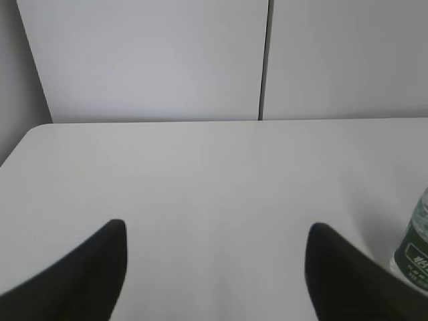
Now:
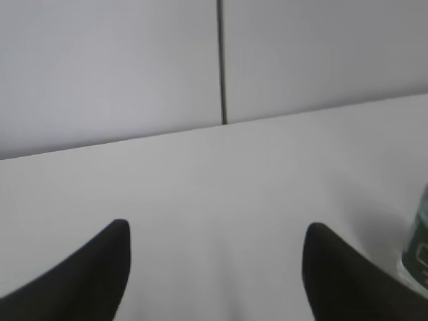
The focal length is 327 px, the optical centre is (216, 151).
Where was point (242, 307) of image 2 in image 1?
[286, 276]
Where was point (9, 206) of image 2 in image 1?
[109, 174]
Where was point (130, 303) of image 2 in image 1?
[200, 258]
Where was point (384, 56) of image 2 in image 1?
out of view
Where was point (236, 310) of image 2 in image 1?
[281, 277]
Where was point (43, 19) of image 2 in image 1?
[146, 26]
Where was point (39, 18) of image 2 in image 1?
[143, 25]
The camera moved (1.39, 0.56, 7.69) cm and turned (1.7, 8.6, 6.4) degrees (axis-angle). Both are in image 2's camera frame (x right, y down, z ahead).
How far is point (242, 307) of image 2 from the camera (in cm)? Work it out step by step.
Same point in image 1: (286, 276)
Lens distortion: small
With the camera's turn undone = (286, 276) rotated by (-1.7, -8.6, -6.4) degrees = (250, 278)
Parallax in y = 278 - 307 = -29 px
Pixels from centre = 278 - 151 = 127 px
Depth = (focal length * move down - pixels from centre * move ahead) / parallax = (327 * 0.56 - 127 * 7.69) / (-29) = (183.12 - 976.63) / (-29) = -793.51 / (-29) = 27.4 cm
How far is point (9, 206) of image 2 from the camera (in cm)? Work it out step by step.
Same point in image 1: (109, 174)
Lens distortion: small
With the camera's turn undone = (109, 174) rotated by (-1.7, -8.6, -6.4) degrees = (55, 201)
Parallax in x = 55 - 9 = 46 px
Pixels from centre = 55 - 216 = -161 px
Depth = (focal length * move right - pixels from centre * move ahead) / parallax = (327 * 1.39 - (-161) * 7.69) / 46 = (454.53 - (-1238.09)) / 46 = 1692.62 / 46 = 36.8 cm
